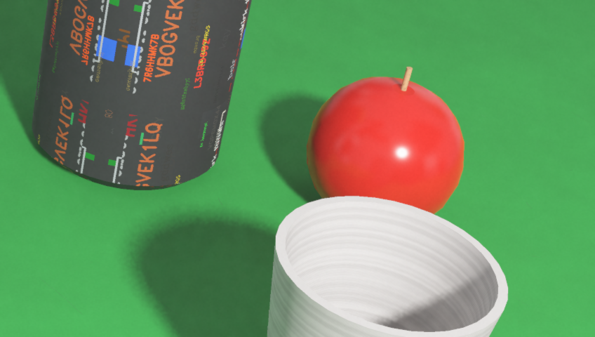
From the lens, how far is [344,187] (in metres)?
0.543

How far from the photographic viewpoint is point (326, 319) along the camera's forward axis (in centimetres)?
37.6

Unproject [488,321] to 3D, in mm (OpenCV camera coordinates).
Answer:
(55, 44, 386)

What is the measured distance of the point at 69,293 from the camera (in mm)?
489

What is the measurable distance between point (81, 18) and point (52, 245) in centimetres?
8.9

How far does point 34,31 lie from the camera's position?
661 millimetres

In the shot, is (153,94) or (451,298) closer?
(451,298)

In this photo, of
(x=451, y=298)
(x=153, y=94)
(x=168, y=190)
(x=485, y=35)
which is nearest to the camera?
(x=451, y=298)

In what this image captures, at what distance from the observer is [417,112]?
54.2 centimetres

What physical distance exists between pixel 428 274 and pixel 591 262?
0.579ft

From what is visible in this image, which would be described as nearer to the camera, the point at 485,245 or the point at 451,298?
the point at 451,298

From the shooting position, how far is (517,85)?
2.397ft

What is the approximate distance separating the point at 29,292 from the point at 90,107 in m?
0.086

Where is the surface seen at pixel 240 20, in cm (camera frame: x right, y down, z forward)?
(-2.3, -6.0, 53.7)

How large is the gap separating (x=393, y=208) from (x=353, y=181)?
110mm

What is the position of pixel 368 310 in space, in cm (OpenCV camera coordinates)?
(2.4, 4.7, 44.4)

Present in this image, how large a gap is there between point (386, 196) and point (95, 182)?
4.77 inches

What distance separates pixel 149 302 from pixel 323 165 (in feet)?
0.324

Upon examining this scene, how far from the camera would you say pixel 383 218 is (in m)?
0.432

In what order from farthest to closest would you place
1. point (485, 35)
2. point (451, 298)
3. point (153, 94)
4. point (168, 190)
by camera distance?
point (485, 35)
point (168, 190)
point (153, 94)
point (451, 298)

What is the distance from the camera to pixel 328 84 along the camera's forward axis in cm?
68.1

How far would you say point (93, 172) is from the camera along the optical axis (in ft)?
1.793
